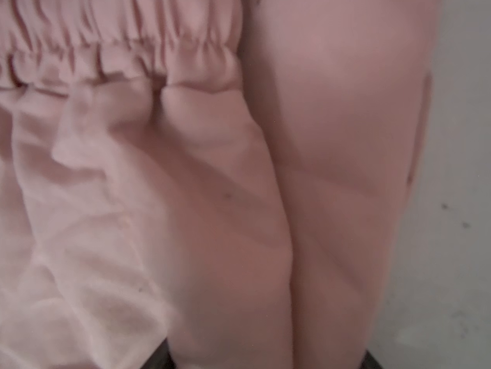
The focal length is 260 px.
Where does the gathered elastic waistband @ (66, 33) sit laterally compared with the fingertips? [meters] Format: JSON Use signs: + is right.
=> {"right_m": -0.057}
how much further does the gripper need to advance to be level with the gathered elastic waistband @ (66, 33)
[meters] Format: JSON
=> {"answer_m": 0.030}
